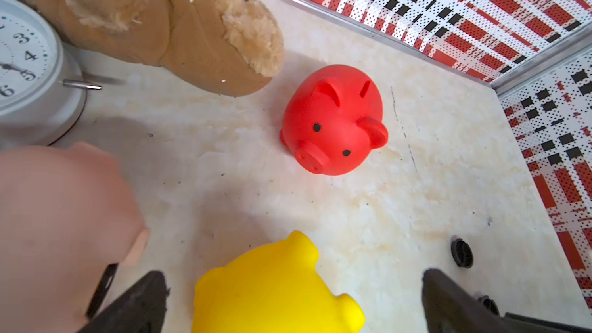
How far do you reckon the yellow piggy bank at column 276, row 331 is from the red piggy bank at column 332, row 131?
6.0 inches
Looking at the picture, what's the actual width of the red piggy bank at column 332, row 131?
4.2 inches
